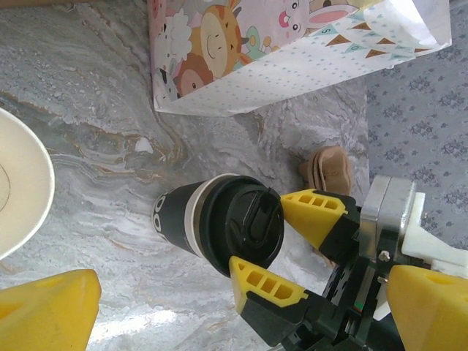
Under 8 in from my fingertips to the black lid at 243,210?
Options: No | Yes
Yes
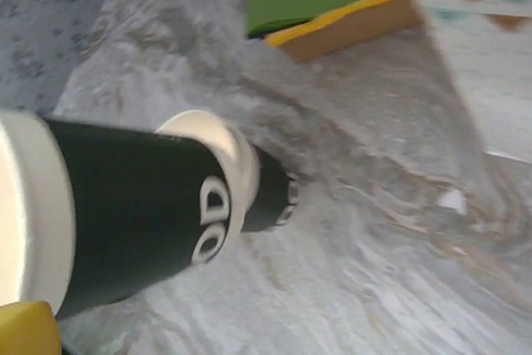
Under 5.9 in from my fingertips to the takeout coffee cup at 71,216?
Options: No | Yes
Yes
